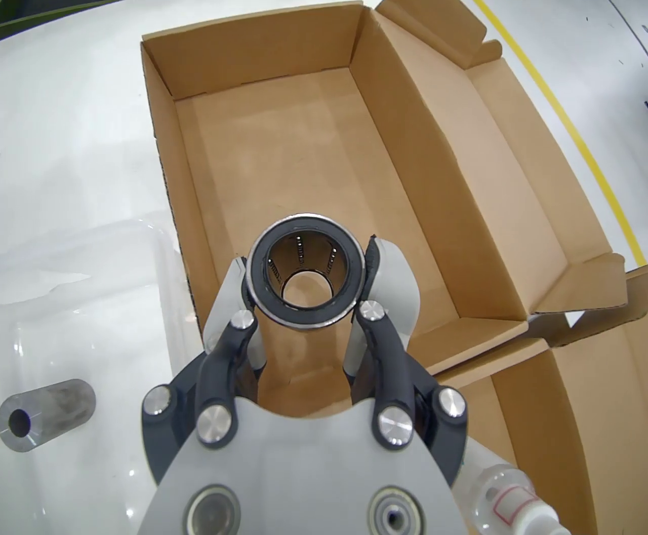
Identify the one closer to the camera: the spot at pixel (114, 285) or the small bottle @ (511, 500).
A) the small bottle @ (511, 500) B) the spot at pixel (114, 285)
A
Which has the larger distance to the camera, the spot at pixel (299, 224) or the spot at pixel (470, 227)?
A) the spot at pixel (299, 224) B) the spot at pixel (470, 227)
B
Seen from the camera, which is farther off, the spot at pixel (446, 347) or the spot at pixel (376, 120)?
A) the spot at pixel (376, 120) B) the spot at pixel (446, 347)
A
